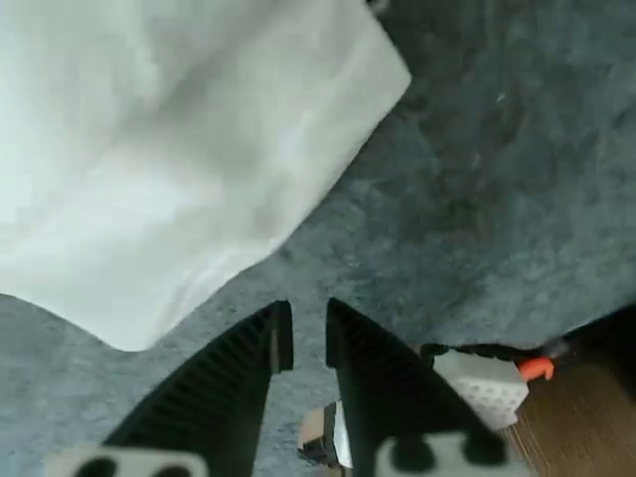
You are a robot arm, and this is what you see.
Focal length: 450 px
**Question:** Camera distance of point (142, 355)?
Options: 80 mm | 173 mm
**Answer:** 173 mm

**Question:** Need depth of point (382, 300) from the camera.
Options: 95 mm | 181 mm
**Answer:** 181 mm

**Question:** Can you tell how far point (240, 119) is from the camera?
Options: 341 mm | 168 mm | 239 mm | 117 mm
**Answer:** 117 mm

